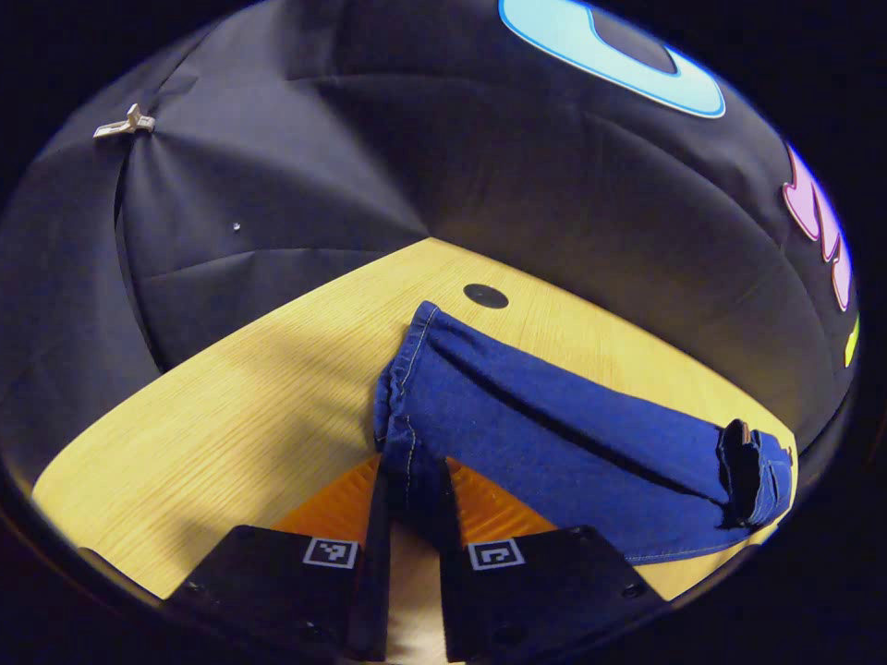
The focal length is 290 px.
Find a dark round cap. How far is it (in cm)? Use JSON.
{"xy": [486, 296], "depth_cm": 31.6}
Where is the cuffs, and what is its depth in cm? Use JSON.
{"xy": [405, 433], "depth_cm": 15.3}
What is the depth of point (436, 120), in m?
0.27
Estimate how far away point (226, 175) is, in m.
0.30
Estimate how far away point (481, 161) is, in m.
0.29
